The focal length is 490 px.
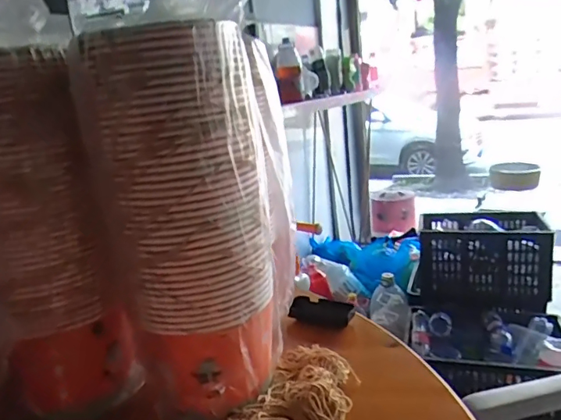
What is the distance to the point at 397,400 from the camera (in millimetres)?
572

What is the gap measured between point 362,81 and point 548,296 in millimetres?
1142

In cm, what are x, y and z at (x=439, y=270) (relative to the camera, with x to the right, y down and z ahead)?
(59.1, 22.5, 181.0)

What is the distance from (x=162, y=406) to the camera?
0.580 metres

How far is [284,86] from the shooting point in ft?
5.707

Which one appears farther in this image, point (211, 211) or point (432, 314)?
point (432, 314)

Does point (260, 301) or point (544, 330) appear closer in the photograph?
point (260, 301)

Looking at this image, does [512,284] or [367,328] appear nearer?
[367,328]

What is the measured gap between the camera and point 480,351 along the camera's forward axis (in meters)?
1.514

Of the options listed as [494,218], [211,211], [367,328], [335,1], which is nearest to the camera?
[211,211]

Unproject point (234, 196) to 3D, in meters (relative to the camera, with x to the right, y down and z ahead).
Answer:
(-0.046, -0.014, 0.482)

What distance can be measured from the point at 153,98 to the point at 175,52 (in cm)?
4.5

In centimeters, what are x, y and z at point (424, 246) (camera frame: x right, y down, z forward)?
(53.5, 13.5, 180.6)

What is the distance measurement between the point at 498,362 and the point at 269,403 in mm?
1116

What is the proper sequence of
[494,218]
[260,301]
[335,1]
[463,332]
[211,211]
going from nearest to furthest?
1. [211,211]
2. [260,301]
3. [463,332]
4. [494,218]
5. [335,1]

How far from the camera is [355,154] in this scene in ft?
8.721

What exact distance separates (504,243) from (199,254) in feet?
4.915

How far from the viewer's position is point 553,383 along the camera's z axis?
0.793 metres

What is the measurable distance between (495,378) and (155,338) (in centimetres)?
124.8

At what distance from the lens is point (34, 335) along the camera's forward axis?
51.9cm

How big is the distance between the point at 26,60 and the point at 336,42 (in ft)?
6.727

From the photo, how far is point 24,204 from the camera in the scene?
1.623ft

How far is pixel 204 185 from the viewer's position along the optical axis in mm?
464
